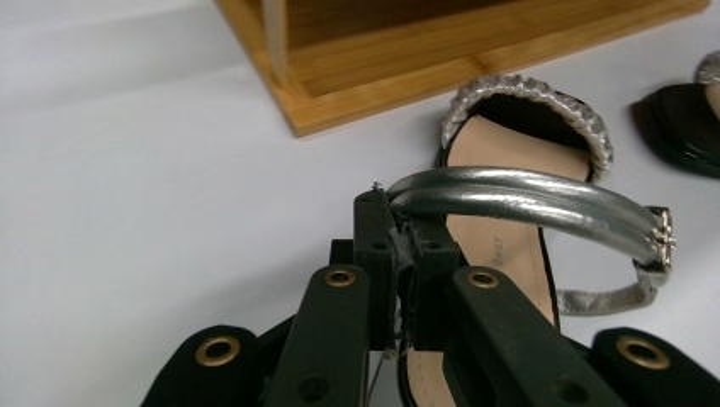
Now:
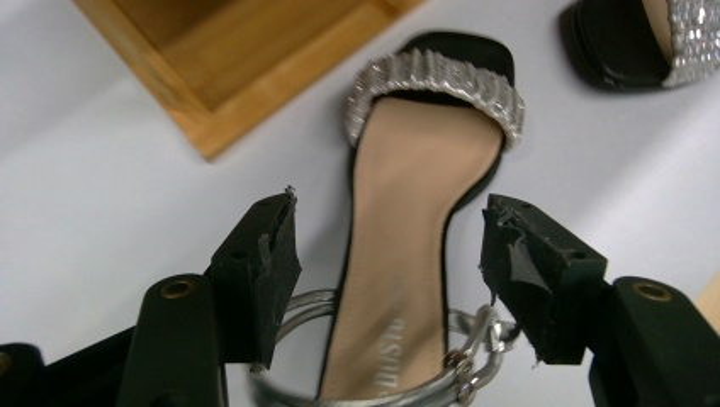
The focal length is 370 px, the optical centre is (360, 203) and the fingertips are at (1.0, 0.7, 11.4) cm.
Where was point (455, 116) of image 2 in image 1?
[543, 146]
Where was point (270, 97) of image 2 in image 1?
[368, 99]
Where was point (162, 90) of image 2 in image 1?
[277, 73]
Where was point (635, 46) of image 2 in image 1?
[713, 133]
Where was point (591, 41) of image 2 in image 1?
[669, 120]
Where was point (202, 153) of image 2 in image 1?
[294, 127]
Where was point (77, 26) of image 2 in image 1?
[216, 24]
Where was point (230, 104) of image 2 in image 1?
[330, 95]
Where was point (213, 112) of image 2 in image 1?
[313, 98]
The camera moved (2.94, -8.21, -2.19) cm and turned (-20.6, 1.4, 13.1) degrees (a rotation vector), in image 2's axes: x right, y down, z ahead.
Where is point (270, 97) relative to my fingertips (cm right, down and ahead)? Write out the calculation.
In image 1: (368, 99)
Lens distortion: small
Corrected for the turn = (368, 99) rotated by (20.6, -1.4, -13.1) degrees = (314, -65)
Parallax in y = -65 - 97 = -162 px
Pixels from centre = -65 - 203 = -268 px
Depth = (focal length · move down - pixels from centre · move ahead) / parallax = (370 · (-8.21) - (-268) · (-2.19)) / (-162) = (-3037.7 - 586.92) / (-162) = -3624.62 / (-162) = 22.4 cm
Right of the camera = (x - centre x) · depth / focal length = (270 - 360) · 22.4 / 370 = -5.4 cm
Down from the camera = (y - centre y) · depth / focal length = (97 - 203) · 22.4 / 370 = -6.4 cm
From the fingertips = (right, down, depth) - fingertips = (-5.4, -6.4, 22.4) - (1.0, 0.7, 11.4) = (-6.4, -7.1, 11.0) cm
Is that point where the fingertips would close? no
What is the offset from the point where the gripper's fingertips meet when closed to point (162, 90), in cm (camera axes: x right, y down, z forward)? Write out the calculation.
In image 1: (277, 73)
Lens distortion: small
Corrected for the turn = (277, 73) rotated by (20.6, -1.4, -13.1) degrees = (197, -76)
Parallax in y = -76 - 90 = -166 px
Pixels from centre = -76 - 203 = -279 px
Depth = (focal length · move down - pixels from centre · move ahead) / parallax = (370 · (-8.21) - (-279) · (-2.19)) / (-166) = (-3037.7 - 611.01) / (-166) = -3648.71 / (-166) = 22.0 cm
Right of the camera ≈ -11.9 cm
Down from the camera ≈ -6.8 cm
From the fingertips = (right, down, depth) - fingertips = (-11.9, -6.8, 22.0) - (1.0, 0.7, 11.4) = (-12.9, -7.5, 10.6) cm
Is that point where the fingertips would close? no
